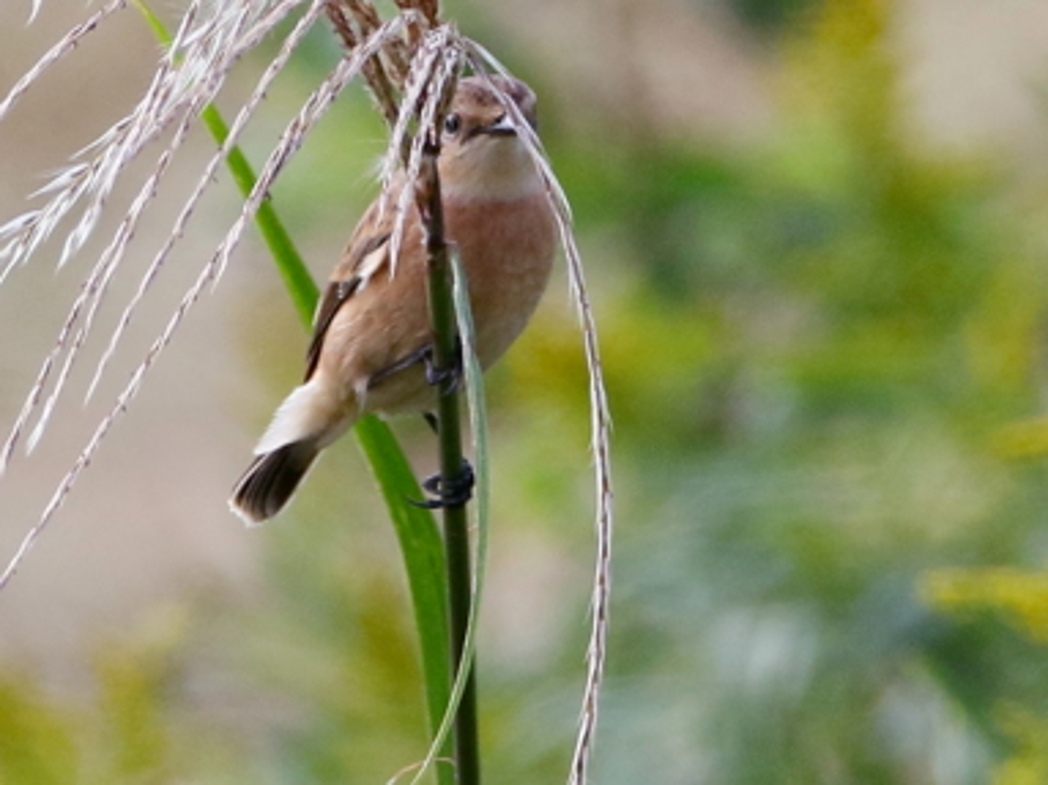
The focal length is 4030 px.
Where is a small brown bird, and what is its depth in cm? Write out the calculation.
Position in the image: (395, 285)
Edges: (244, 521), (529, 88)
Apparent span = √((529 - 244)² + (521 - 88)²) = 518 px
Physical span ≈ 13.0 cm
Depth = focal length × physical span / apparent span = 4030 × 13.0 / 518 = 101.1 cm
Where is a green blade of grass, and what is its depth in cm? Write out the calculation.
Position in the image: (373, 449)
Edges: (149, 12), (447, 717)
Apparent span = √((447 - 149)² + (717 - 12)²) = 765 px
Physical span ≈ 17.5 cm
Depth = focal length × physical span / apparent span = 4030 × 17.5 / 765 = 92.2 cm
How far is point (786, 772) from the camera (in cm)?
163.9
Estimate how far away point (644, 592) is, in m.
1.672
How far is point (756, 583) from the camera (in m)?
1.614
